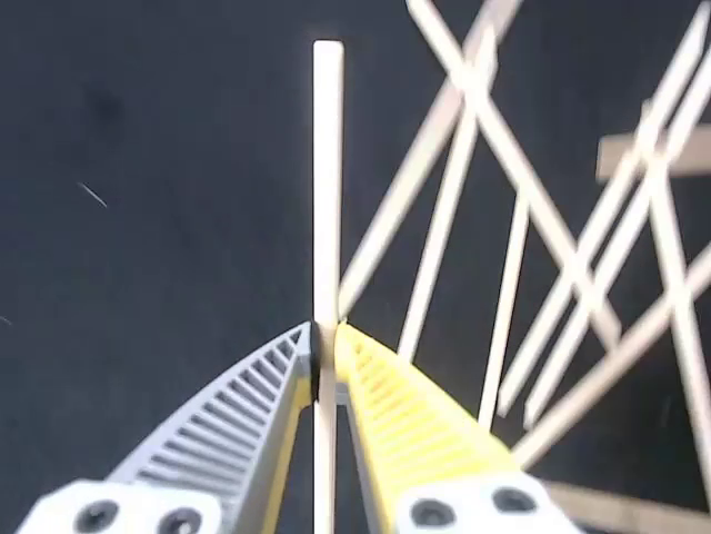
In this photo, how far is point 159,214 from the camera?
0.877 feet

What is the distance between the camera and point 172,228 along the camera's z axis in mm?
265

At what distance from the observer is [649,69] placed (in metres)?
0.229

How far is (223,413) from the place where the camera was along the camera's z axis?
0.097 m

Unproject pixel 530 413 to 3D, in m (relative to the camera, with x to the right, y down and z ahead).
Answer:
(0.082, 0.067, 0.222)

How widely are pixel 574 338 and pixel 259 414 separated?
171 mm

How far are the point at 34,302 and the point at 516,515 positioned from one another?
278mm

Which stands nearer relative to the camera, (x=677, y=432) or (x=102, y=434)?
(x=677, y=432)

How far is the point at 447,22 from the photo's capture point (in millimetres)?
248

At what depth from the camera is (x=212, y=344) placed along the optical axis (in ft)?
0.835

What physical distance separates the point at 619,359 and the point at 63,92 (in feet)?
1.032

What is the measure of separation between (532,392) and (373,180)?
4.78 inches

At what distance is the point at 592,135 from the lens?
23.2 centimetres

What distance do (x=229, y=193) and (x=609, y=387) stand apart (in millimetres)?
201

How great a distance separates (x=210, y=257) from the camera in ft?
0.853

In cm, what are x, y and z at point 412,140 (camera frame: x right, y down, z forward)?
(3.4, -5.8, 24.7)

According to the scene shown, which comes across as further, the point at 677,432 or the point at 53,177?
the point at 53,177

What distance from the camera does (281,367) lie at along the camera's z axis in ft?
0.383

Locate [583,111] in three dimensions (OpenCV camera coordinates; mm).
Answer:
(110, -68, 233)

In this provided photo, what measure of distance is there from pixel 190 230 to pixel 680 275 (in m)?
0.230

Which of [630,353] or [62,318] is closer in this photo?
[630,353]
